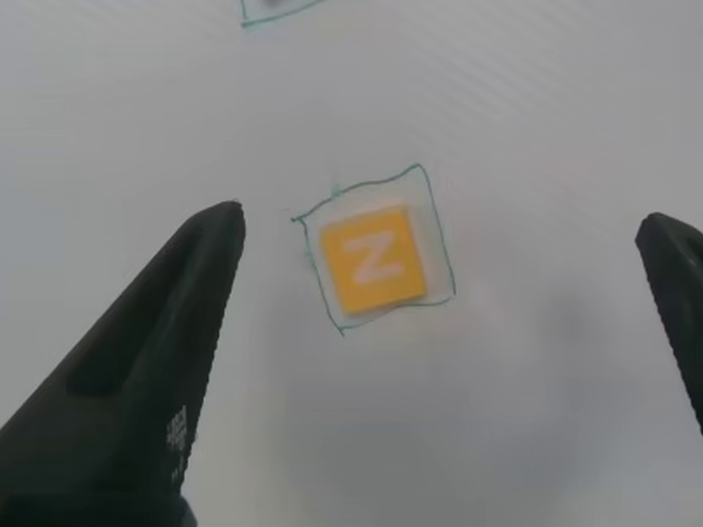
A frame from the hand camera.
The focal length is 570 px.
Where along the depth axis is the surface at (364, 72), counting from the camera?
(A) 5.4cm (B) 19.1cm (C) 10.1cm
(B)
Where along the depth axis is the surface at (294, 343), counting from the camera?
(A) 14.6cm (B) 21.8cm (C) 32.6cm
(B)
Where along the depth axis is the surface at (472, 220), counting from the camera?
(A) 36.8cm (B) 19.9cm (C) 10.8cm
(B)
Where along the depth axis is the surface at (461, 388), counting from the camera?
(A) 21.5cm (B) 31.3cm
(A)
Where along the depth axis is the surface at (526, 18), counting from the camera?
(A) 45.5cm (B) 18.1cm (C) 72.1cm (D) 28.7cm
(B)
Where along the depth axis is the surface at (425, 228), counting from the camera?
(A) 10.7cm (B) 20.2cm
(B)
